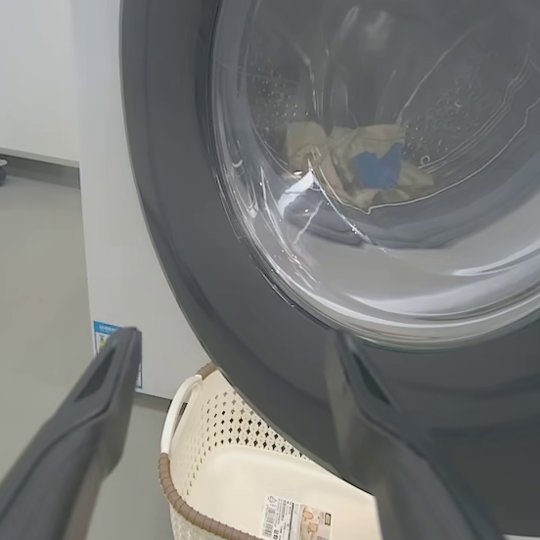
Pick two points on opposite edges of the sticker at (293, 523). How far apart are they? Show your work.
Real span: about 7.8 cm
Edges: (263, 515), (330, 534)
Apparent span = sqrt((330 - 263)^2 + (534 - 515)^2) = 70 px
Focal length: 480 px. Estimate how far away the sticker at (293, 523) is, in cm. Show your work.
Distance from the camera = focal length * real span / apparent span = 480 * 7.8 / 70 = 53.5 cm
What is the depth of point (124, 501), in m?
0.56
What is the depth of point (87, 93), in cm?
45.9
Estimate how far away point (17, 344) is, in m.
0.77
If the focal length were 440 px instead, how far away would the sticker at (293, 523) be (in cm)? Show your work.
Distance from the camera = focal length * real span / apparent span = 440 * 7.8 / 70 = 49.0 cm
